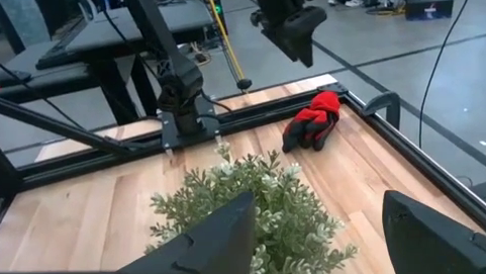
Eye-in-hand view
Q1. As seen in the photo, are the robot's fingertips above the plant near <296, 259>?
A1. Yes.

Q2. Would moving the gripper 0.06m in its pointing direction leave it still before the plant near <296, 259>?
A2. Yes.

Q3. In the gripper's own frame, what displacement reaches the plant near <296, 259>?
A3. Left: 0.006m / down: 0.119m / forward: 0.118m.

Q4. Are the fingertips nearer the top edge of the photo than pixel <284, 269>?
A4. Yes.

